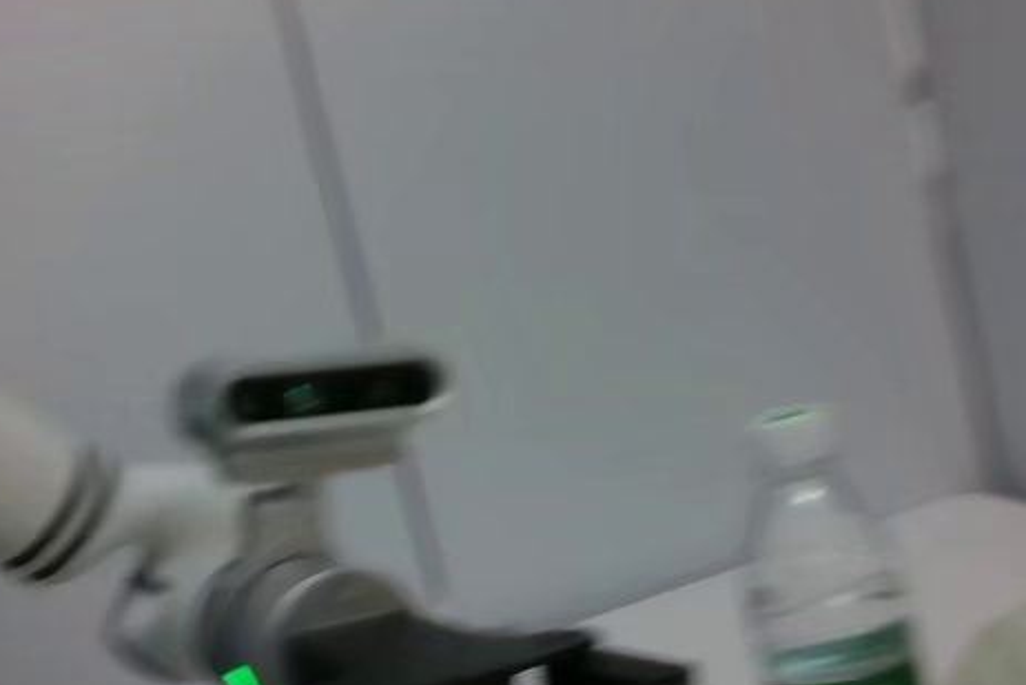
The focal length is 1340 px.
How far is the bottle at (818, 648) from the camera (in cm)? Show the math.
Actual size ≈ 5.6 cm
Edges: (760, 661), (912, 630)
Apparent size = √((912 − 760)² + (661 − 630)²) = 155 px
Distance from the camera = focal length × actual size ÷ apparent size = 1340 × 5.6 ÷ 155 = 48.4 cm
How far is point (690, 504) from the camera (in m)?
0.928
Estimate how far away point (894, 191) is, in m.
0.924
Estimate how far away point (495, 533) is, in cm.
90.7
